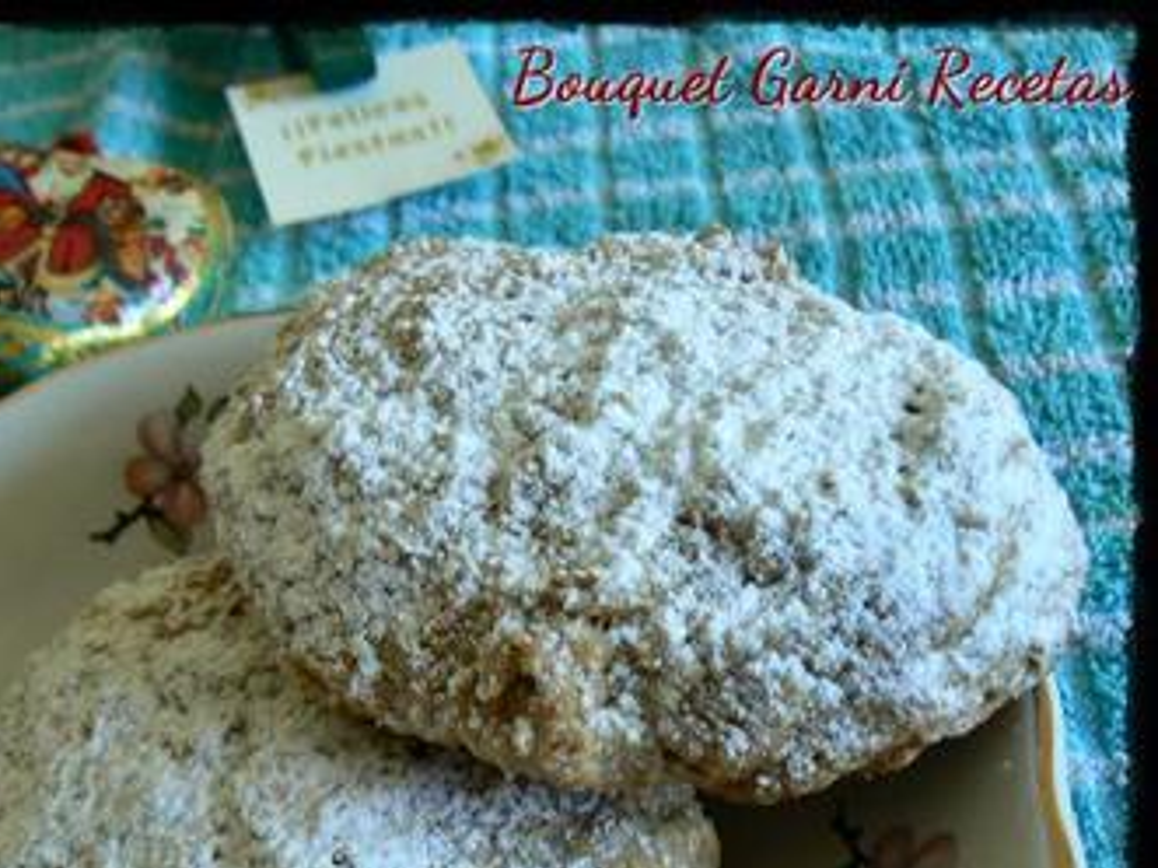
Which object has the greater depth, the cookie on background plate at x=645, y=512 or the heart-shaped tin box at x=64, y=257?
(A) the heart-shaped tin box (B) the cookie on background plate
(A) the heart-shaped tin box
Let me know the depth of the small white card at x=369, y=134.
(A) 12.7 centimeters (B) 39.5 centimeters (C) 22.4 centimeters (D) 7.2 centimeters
(B) 39.5 centimeters
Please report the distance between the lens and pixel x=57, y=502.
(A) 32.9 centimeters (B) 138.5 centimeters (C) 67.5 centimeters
(A) 32.9 centimeters
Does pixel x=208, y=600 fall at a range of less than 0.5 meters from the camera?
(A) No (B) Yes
(B) Yes
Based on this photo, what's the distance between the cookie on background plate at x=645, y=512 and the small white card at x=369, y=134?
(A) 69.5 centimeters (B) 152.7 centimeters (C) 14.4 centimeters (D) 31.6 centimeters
(C) 14.4 centimeters
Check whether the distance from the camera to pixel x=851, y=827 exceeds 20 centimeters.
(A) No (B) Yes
(B) Yes
